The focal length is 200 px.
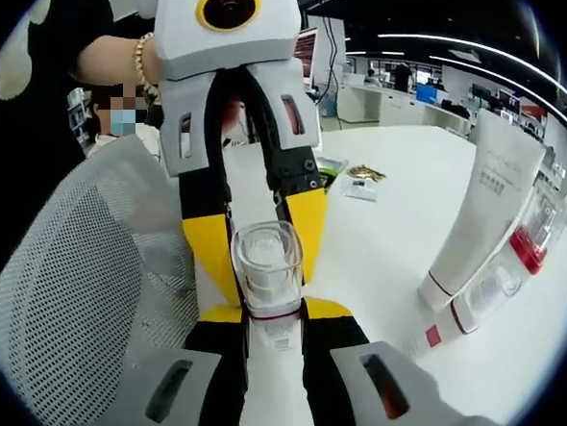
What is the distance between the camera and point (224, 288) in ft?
0.291

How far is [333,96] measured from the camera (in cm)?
331.9

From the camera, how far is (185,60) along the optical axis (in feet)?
0.240

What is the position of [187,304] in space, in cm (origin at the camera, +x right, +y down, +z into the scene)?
(-10.5, 10.2, 19.2)

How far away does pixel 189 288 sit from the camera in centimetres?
21.0

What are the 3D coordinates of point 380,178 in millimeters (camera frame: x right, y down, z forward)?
(192, -68, 367)

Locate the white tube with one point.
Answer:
(484, 205)

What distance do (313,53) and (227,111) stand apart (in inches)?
23.82

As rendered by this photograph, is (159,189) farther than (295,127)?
Yes

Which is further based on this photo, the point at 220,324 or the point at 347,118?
the point at 347,118

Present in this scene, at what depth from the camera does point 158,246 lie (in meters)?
0.245

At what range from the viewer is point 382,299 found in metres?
0.179

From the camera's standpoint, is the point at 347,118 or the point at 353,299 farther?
the point at 347,118

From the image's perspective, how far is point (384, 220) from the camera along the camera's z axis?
272 mm

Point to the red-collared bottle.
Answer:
(531, 239)

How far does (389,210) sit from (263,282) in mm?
275

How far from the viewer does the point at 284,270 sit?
0.080 m

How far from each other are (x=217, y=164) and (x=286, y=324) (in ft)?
0.294
